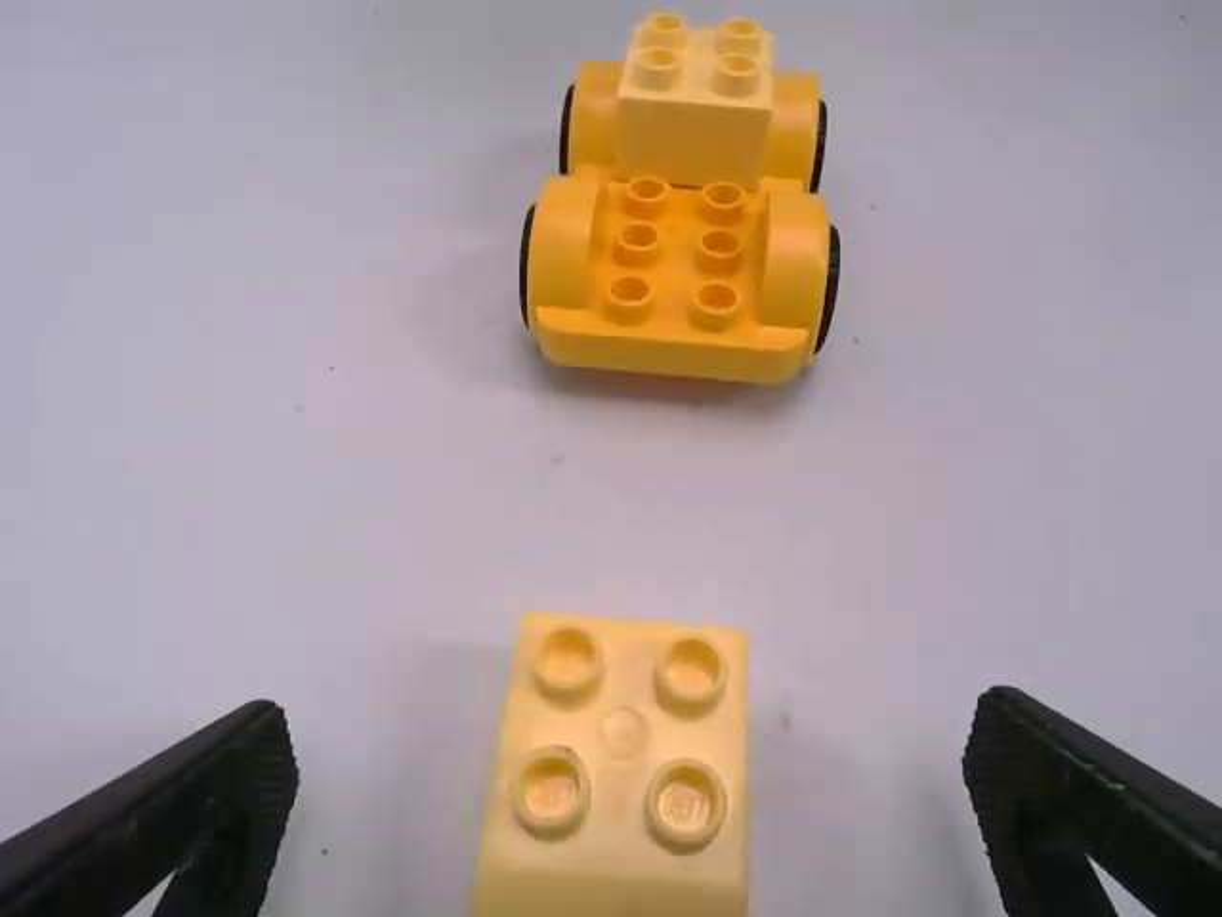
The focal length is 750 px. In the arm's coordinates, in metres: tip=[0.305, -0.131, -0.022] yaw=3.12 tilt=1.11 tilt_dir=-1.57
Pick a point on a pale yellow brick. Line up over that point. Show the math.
Pale yellow brick: at (692, 121)
Going straight down, the gripper lands at: (631, 736)
Error right in the image ≈ 0.014 m
Error up in the image ≈ 0.117 m
Image right, in the arm's axes = (cos(yaw), sin(yaw)) = (cos(3.12), sin(3.12)) = (-1.000, 0.022)
Image up, in the arm's axes = (-sin(yaw), cos(yaw)) = (-0.022, -1.000)
Move = error right × image right + error up × image up = 0.014 × (-1.000, 0.022) + 0.117 × (-0.022, -1.000) = (-0.017, -0.117) m
New position = tip + move = (0.305, -0.131) + (-0.017, -0.117) = (0.288, -0.248) m
Distance to move = √((-0.017)² + (-0.117)²) = 0.118 m
Already lined up (within 0.02 m)? 0.118 ≥ 0.02, so no
